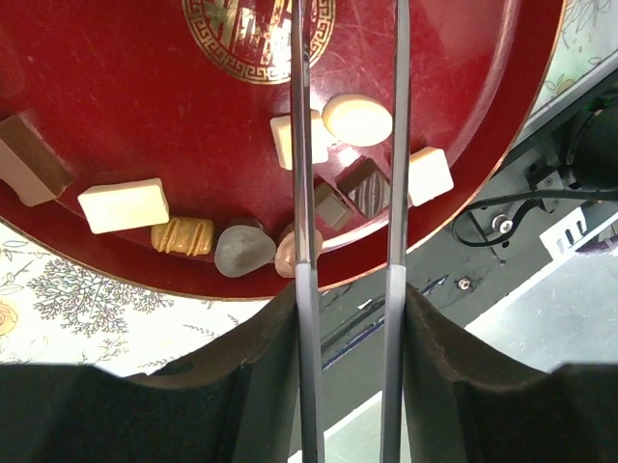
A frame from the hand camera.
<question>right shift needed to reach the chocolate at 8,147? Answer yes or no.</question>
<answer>No.</answer>
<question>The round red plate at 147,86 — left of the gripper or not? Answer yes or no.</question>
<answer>Yes.</answer>
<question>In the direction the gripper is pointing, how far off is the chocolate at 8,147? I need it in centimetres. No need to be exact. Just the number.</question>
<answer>6</answer>
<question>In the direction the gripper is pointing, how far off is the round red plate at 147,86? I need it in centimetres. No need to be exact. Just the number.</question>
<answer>10</answer>
